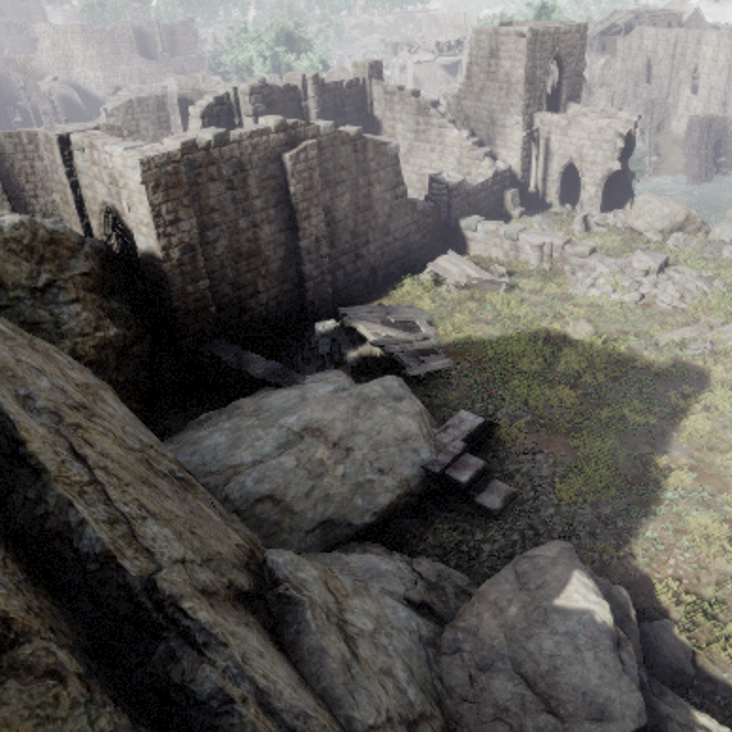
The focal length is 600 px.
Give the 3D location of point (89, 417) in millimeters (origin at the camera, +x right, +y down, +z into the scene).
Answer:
(-4105, 726, 9814)

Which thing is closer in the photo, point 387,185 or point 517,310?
point 517,310

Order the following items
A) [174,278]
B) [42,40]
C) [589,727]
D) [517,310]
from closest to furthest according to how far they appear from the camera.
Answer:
[589,727] → [174,278] → [517,310] → [42,40]

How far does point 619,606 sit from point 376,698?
4920mm

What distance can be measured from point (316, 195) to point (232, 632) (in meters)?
17.4

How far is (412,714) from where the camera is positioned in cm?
767

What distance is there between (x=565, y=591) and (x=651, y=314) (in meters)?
14.2

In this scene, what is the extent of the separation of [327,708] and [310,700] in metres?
0.66

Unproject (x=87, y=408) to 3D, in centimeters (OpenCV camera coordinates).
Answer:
(-426, 60, 1010)

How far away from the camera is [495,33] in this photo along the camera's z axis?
106 ft

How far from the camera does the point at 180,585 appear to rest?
6.56 metres

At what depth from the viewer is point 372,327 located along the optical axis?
1997 cm

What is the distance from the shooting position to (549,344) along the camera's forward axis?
20016 millimetres

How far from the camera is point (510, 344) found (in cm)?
1978

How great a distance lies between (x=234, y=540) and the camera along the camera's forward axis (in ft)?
34.4

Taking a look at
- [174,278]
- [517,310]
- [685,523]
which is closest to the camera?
[685,523]

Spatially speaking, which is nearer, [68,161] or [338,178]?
[68,161]

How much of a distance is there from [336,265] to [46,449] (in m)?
17.2

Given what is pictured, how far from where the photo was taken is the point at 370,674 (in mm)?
7880

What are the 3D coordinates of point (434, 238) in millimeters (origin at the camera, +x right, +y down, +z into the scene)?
(3409, -6168, 28207)

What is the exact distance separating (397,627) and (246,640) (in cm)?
337

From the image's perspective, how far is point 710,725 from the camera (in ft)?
27.1

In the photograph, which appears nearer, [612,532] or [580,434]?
[612,532]
